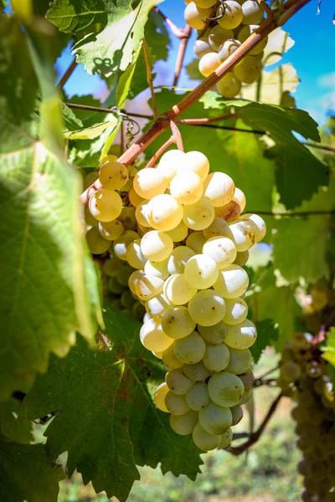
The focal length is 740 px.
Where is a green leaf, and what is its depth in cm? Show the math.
Pixel: (110, 412)
Endpoints: (78, 343), (138, 477)
Apparent size = sqrt((138 - 78)**2 + (477 - 343)**2) = 147 px
Real size ~ 7.0 cm
Distance from the camera = focal length * real size / apparent size = 740 * 7.0 / 147 = 35.2 cm
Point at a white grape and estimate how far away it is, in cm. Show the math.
Pixel: (207, 308)
Endpoints: (188, 311), (224, 304)
Apparent size = sqrt((224 - 188)**2 + (311 - 304)**2) = 37 px
Real size ~ 1.5 cm
Distance from the camera = focal length * real size / apparent size = 740 * 1.5 / 37 = 30.0 cm
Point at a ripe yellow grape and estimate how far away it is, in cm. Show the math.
Pixel: (219, 189)
Endpoints: (217, 172), (219, 206)
Apparent size = sqrt((219 - 217)**2 + (206 - 172)**2) = 34 px
Real size ~ 1.4 cm
Distance from the camera = focal length * real size / apparent size = 740 * 1.4 / 34 = 30.5 cm
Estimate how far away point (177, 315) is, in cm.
30.5
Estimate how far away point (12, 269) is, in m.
0.249
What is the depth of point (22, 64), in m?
0.248
